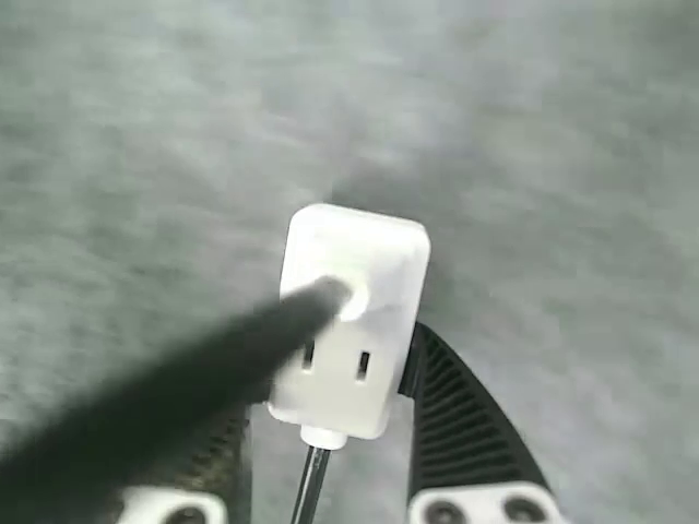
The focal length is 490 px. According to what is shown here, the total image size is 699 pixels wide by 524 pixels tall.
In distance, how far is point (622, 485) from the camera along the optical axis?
14.4 cm

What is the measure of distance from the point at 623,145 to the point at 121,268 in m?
0.133

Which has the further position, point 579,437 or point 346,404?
point 579,437

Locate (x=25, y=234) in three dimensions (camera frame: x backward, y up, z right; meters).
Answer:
(-0.133, 0.008, -0.090)

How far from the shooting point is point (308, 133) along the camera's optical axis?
0.402 feet

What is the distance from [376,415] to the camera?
0.114 m

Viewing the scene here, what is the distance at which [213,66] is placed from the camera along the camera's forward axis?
0.393 feet

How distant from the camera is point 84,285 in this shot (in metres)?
0.136

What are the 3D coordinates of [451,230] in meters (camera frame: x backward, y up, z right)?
(-0.127, 0.008, 0.024)

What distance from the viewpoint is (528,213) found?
12.5 centimetres

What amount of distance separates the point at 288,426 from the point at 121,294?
6.0cm

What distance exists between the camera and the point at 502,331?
5.26 inches

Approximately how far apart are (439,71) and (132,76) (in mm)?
75

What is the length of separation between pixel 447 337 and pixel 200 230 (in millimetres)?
72

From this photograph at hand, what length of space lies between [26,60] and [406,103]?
9.5 cm

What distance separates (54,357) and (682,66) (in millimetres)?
181

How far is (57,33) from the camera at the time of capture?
0.392ft

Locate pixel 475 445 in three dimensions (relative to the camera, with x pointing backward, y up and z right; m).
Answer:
(-0.088, -0.033, 0.021)

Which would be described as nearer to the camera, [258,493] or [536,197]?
[536,197]

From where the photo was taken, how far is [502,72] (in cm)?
11.7
